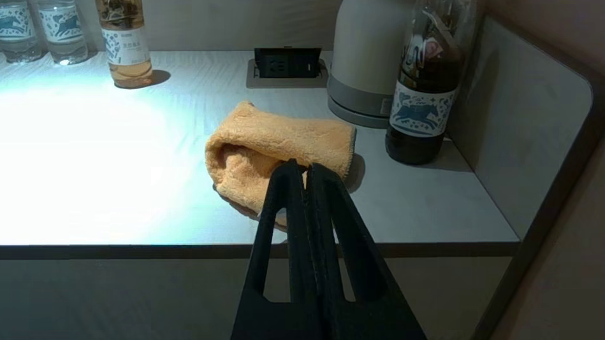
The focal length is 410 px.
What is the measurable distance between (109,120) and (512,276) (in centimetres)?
53.2

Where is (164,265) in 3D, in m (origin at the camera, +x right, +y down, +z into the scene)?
(-0.132, 0.092, 0.379)

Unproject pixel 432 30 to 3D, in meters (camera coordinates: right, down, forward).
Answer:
(0.126, -0.136, 0.419)

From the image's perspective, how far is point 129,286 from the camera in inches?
15.43

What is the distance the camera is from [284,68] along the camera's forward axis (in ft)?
2.30

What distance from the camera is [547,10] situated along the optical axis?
15.62 inches

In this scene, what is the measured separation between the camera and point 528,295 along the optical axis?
43.3cm

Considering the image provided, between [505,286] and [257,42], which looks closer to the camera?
[505,286]

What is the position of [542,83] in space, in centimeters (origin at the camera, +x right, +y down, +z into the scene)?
(20.5, -7.4, 37.1)

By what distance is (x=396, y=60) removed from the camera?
51.2 cm

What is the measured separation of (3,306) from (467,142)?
54.0 centimetres

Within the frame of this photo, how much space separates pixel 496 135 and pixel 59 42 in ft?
2.31

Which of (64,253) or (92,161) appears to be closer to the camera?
(64,253)

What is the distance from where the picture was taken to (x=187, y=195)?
1.407 feet

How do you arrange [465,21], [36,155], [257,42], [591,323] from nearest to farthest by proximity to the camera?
[591,323] → [465,21] → [36,155] → [257,42]

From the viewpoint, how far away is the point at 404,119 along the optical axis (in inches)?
18.27

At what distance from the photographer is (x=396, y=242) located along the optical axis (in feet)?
1.27

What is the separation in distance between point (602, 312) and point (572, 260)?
4.8cm

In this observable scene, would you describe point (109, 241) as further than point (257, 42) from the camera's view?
No

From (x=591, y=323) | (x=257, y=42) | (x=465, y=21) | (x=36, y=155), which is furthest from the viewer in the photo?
(x=257, y=42)

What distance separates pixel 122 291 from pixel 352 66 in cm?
38.2

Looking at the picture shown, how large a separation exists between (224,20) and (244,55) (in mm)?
73

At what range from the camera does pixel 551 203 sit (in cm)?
37.6
